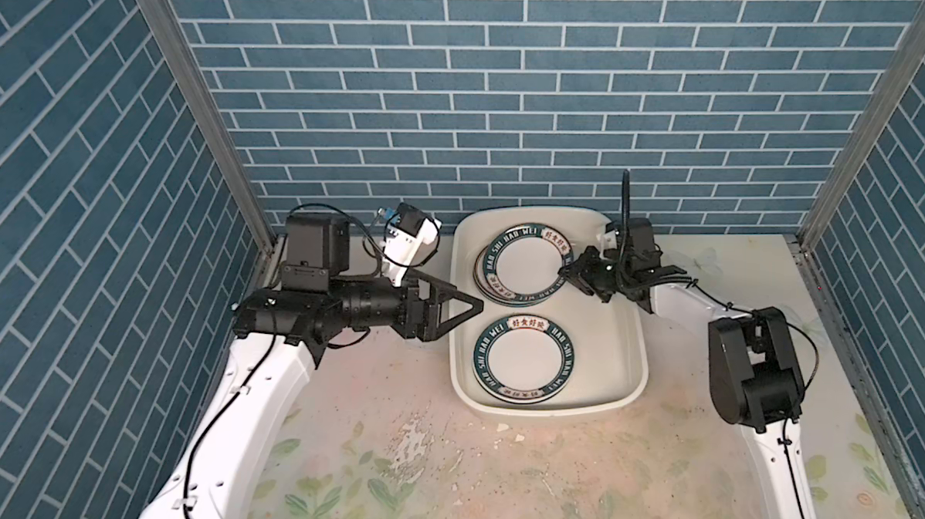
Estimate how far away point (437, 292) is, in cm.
63.1
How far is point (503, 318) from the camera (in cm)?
106.2
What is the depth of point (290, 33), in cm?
92.4
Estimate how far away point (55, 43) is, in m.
0.70
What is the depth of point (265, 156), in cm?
111.0
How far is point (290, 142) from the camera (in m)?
1.08
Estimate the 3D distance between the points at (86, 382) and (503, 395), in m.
0.58
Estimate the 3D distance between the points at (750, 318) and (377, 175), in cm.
77.0
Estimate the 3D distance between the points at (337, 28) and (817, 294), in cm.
104.8
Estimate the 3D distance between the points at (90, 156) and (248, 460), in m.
0.56
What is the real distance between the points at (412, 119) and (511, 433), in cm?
59.4
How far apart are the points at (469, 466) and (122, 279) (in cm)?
58.2
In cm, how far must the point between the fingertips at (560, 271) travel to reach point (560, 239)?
6.9
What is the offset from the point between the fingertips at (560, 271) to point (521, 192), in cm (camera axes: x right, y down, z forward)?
-7.5, -16.5, 6.8
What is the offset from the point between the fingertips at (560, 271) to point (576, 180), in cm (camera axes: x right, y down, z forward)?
3.7, -18.5, 5.0
